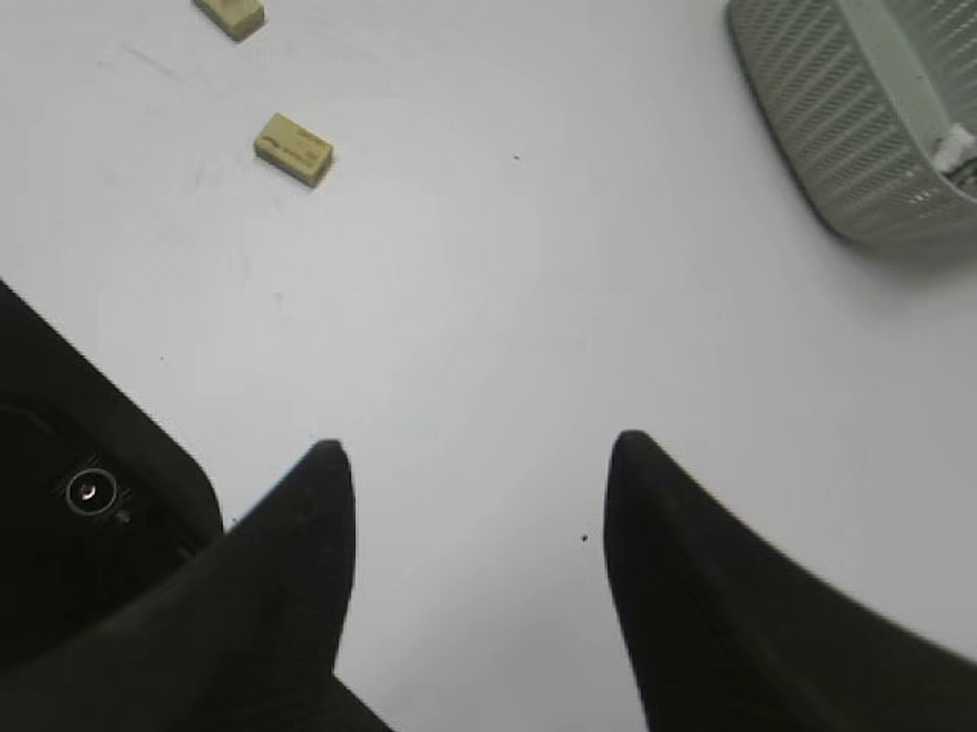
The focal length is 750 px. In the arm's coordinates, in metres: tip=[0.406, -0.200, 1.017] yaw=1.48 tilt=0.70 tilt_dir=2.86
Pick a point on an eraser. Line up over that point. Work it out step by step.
Eraser: at (295, 151)
Spot straight below the gripper: (391, 524)
Error right in the picture ≈ -0.051 m
Error up in the picture ≈ 0.175 m
Picture right, in the arm's axes = (cos(yaw), sin(yaw)) = (cos(1.48), sin(1.48)) = (0.091, 0.996)
Picture up, in the arm's axes = (-sin(yaw), cos(yaw)) = (-0.996, 0.091)
Move = error right × picture right + error up × picture up = -0.051 × (0.091, 0.996) + 0.175 × (-0.996, 0.091) = (-0.179, -0.035) m
New position = tip + move = (0.406, -0.200) + (-0.179, -0.035) = (0.227, -0.235) m
Length of the move = √((-0.179)² + (-0.035)²) = 0.182 m
Lined up to begin with (within 0.02 m)? 0.182 ≥ 0.02, so no
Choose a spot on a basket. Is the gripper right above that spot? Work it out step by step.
Basket: at (855, 122)
Spot straight below the gripper: (391, 524)
Error right in the picture ≈ 0.219 m
Error up in the picture ≈ 0.191 m
Picture right, in the arm's axes = (cos(yaw), sin(yaw)) = (cos(1.48), sin(1.48)) = (0.091, 0.996)
Picture up, in the arm's axes = (-sin(yaw), cos(yaw)) = (-0.996, 0.091)
Move = error right × picture right + error up × picture up = 0.219 × (0.091, 0.996) + 0.191 × (-0.996, 0.091) = (-0.170, 0.236) m
New position = tip + move = (0.406, -0.200) + (-0.170, 0.236) = (0.236, 0.036) m
Length of the move = √((-0.170)² + 0.236²) = 0.291 m
Lined up (within 0.02 m)? 0.291 ≥ 0.02, so no
